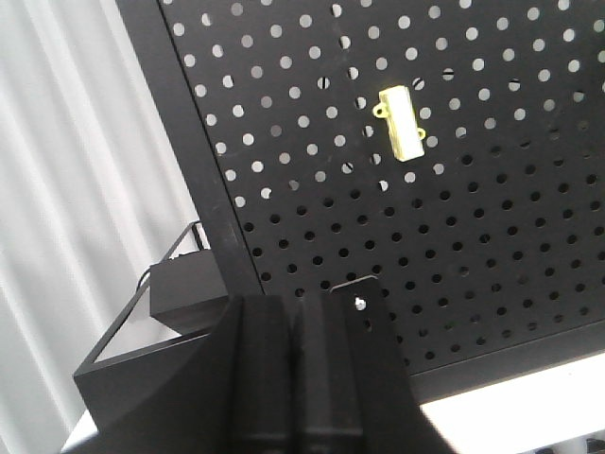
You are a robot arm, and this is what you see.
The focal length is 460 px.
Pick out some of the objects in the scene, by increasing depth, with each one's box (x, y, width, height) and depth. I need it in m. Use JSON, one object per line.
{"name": "yellow plastic part", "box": [372, 85, 54, 77], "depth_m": 0.236}
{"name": "black pegboard", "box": [161, 0, 444, 374], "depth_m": 0.272}
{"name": "black box", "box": [149, 250, 79, 84], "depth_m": 0.327}
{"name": "white curtain", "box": [0, 0, 197, 454], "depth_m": 0.952}

